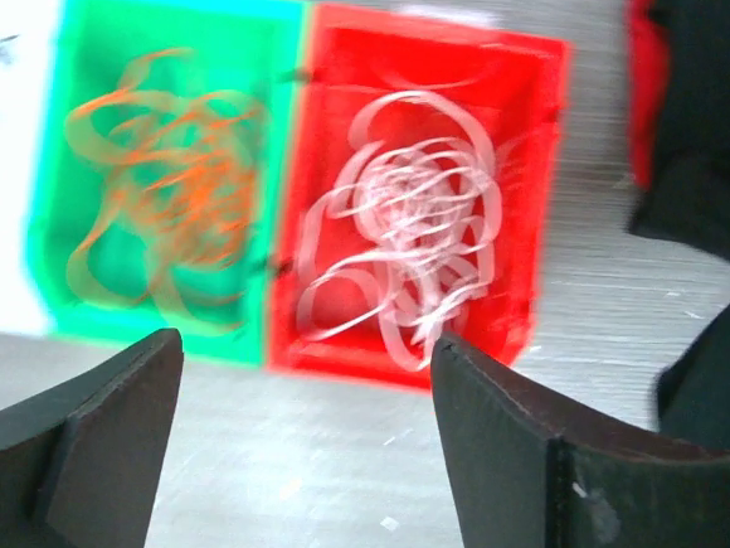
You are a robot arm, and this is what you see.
Measure how far the surface at column 214, row 188 and the surface at column 395, row 398 are from each other. Use centimeters. 16.5 centimeters
Report the depth difference of the surface at column 15, row 348 with respect to the surface at column 500, row 301. Use centimeters. 4.7 centimeters
Compute the depth of the surface at column 658, row 284 in camera coordinates. Use centimeters. 34.1 centimeters
